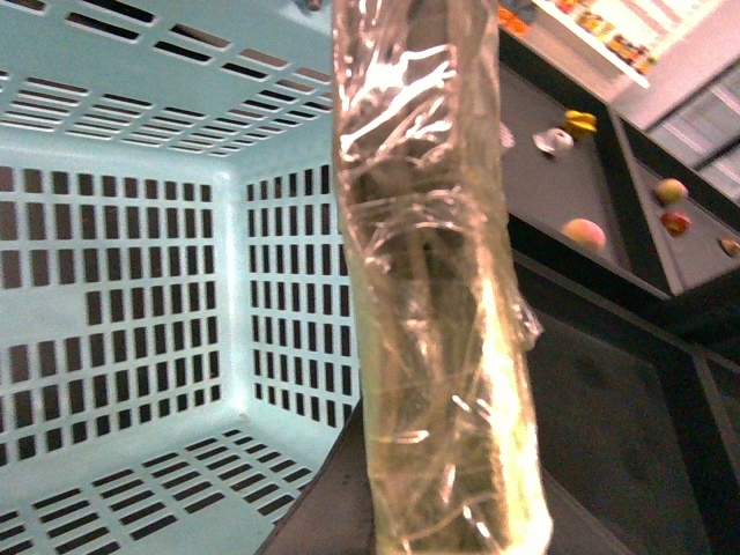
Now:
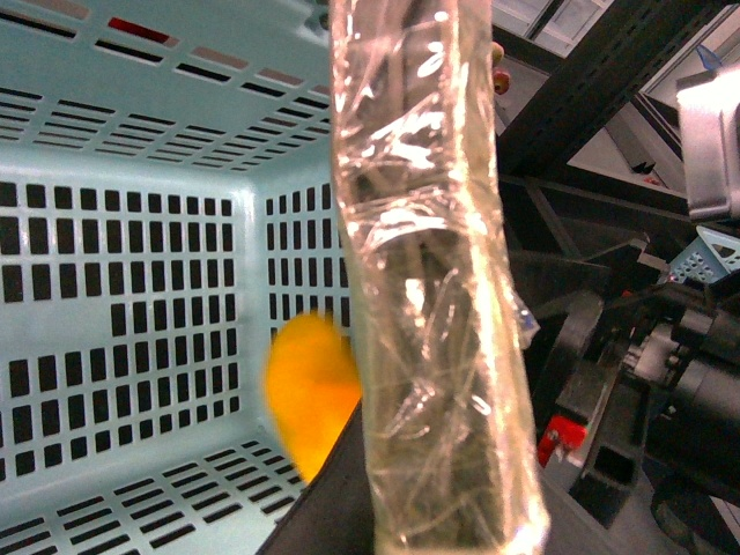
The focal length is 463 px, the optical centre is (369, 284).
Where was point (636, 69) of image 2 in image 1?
out of view
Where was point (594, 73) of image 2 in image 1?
out of view
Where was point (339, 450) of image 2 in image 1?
on the gripper
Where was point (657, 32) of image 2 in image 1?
out of view
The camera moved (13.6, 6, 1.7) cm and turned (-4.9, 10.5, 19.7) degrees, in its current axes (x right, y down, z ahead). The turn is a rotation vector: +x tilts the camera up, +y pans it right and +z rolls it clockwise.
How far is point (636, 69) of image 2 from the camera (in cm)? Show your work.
In image 1: out of view, so can't triangulate
Estimated depth ~ 75.9 cm
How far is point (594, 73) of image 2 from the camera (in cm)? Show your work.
In image 1: out of view, so can't triangulate
Estimated depth ~ 74.1 cm
